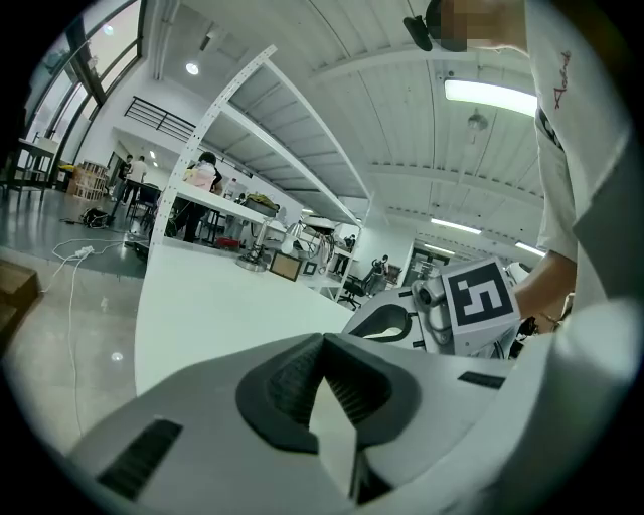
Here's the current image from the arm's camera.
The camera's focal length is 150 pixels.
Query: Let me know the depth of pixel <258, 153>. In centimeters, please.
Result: 86.6
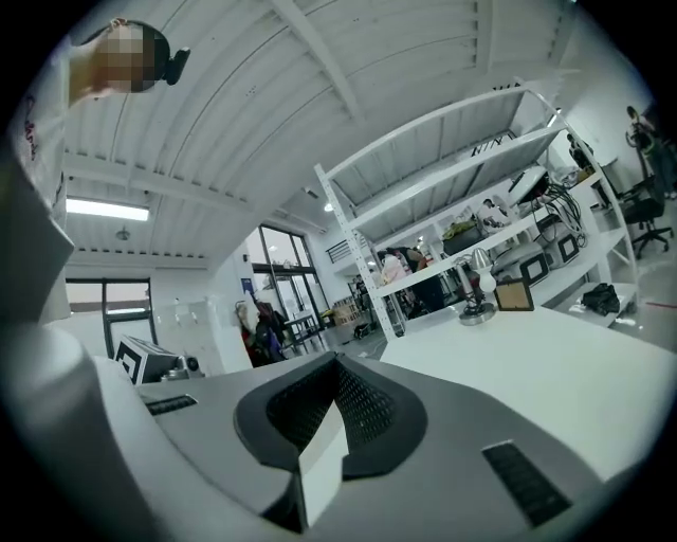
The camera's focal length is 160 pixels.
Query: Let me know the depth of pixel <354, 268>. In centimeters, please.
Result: 635.0
